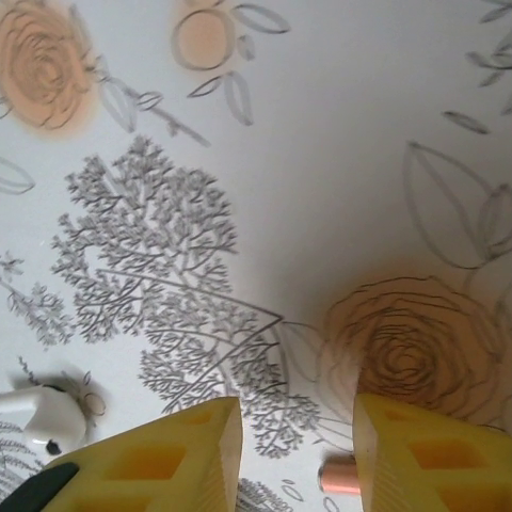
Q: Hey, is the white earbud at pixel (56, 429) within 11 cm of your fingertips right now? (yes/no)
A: Yes.
